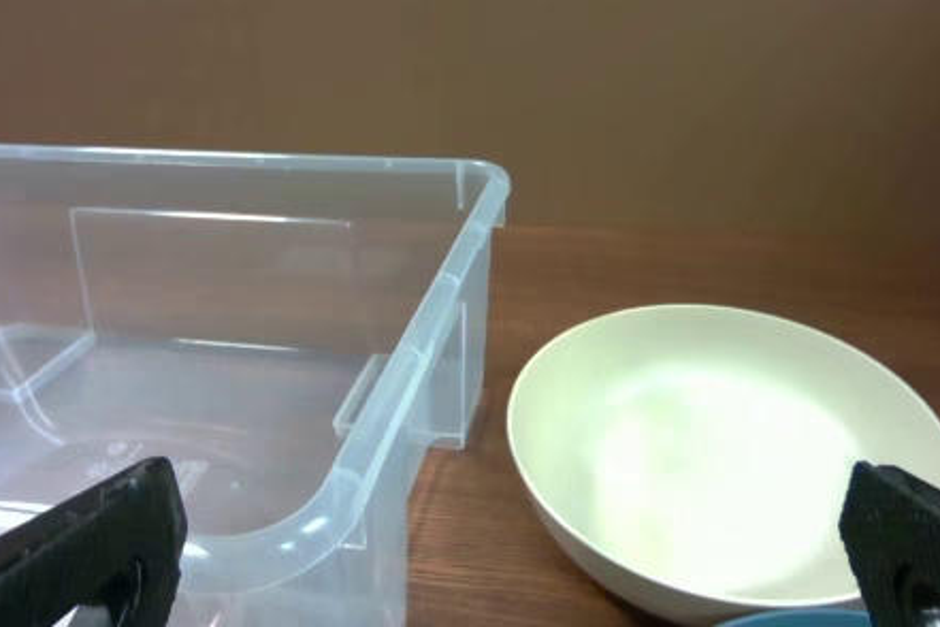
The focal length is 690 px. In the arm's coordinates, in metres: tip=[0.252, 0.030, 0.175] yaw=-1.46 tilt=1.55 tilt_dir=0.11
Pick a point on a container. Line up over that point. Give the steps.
Container: at (199, 308)
Where the gripper would land: below the image
Gap right in the image ≈ -0.222 m
Gap up in the image ≈ 0.317 m
Image right, in the arm's axes = (cos(yaw), sin(yaw)) = (cos(-1.46), sin(-1.46)) = (0.111, -0.994)
Image up, in the arm's axes = (-sin(yaw), cos(yaw)) = (0.994, 0.111)
Move = gap right · image right + gap up · image up = -0.222 · (0.111, -0.994) + 0.317 · (0.994, 0.111) = (0.290, 0.256) m
Goal = tip + move = (0.252, 0.030) + (0.290, 0.256) = (0.542, 0.286) m
Distance to move = √(0.290² + 0.256²) = 0.387 m
Lined up to begin with (within 0.02 m)? 0.387 ≥ 0.02, so no
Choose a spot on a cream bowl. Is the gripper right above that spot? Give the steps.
Cream bowl: at (700, 414)
Where the gripper would land: below the image
Gap right in the image ≈ 0.092 m
Gap up in the image ≈ 0.243 m
Image right, in the arm's axes = (cos(yaw), sin(yaw)) = (cos(-1.46), sin(-1.46)) = (0.111, -0.994)
Image up, in the arm's axes = (-sin(yaw), cos(yaw)) = (0.994, 0.111)
Move = gap right · image right + gap up · image up = 0.092 · (0.111, -0.994) + 0.243 · (0.994, 0.111) = (0.252, -0.064) m
Goal = tip + move = (0.252, 0.030) + (0.252, -0.064) = (0.504, -0.034) m
Distance to move = √(0.252² + (-0.064)²) = 0.260 m
Lined up (within 0.02 m)? 0.260 ≥ 0.02, so no
